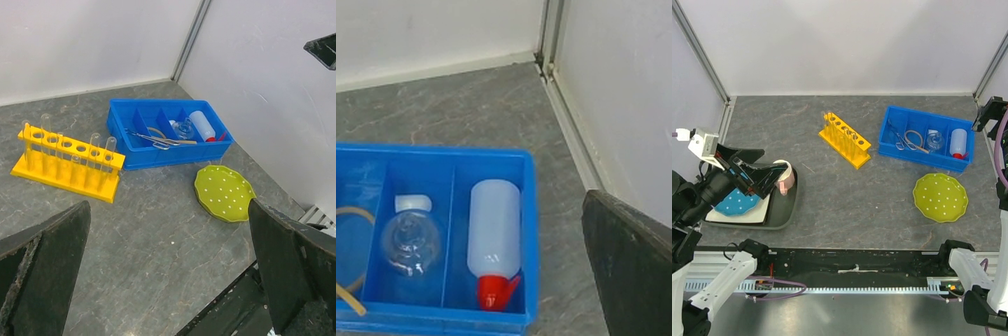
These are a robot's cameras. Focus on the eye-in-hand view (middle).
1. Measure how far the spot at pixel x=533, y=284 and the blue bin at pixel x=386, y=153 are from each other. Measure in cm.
22.5 cm
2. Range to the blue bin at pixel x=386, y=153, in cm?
57.7 cm
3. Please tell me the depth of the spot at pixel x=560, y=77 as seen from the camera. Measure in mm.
783 mm
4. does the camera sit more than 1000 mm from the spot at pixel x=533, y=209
no
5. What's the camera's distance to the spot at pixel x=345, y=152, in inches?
22.8 in
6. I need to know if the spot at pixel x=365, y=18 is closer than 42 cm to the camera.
no
